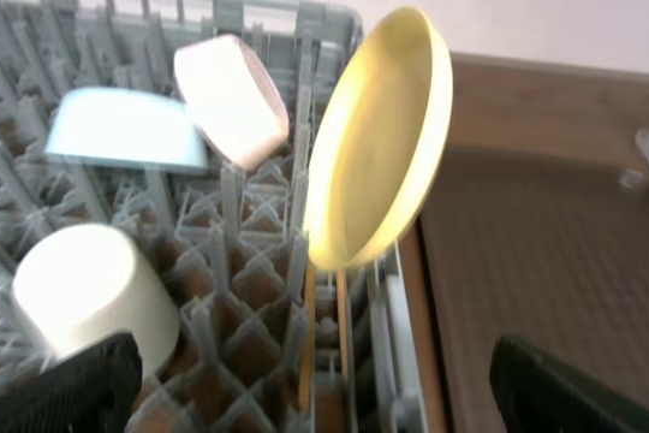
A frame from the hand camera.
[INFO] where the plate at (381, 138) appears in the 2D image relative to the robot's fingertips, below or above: above
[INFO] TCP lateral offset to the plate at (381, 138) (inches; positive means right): +2.1
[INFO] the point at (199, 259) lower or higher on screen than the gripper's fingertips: higher
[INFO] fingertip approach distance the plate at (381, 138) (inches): 8.7
